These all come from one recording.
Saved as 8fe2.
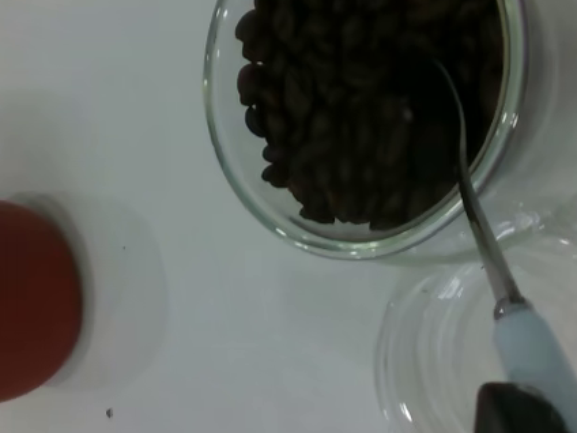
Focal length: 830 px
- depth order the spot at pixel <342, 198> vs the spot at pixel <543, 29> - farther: The spot at pixel <543, 29>.
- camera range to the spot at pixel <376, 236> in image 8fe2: 20.1 cm.
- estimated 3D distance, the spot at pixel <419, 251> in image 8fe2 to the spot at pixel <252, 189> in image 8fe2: 7.6 cm.
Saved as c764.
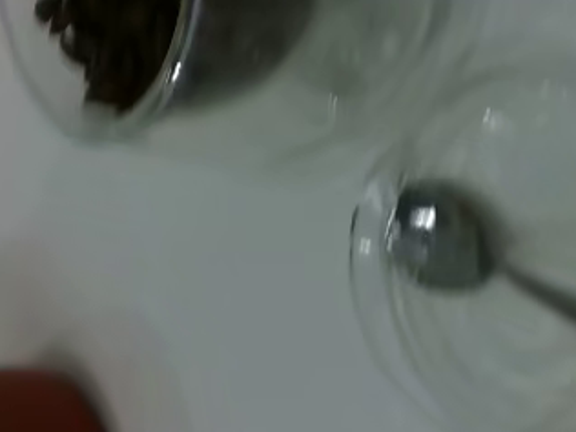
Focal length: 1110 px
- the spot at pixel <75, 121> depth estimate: 26.5 cm.
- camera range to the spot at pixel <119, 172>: 39.1 cm.
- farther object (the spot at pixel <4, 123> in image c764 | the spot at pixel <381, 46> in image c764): The spot at pixel <4, 123> in image c764.
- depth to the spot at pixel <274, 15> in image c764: 23.3 cm.
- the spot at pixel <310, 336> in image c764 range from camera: 31.9 cm.
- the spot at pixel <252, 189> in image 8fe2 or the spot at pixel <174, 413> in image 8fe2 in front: The spot at pixel <252, 189> in image 8fe2.
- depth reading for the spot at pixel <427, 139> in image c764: 27.6 cm.
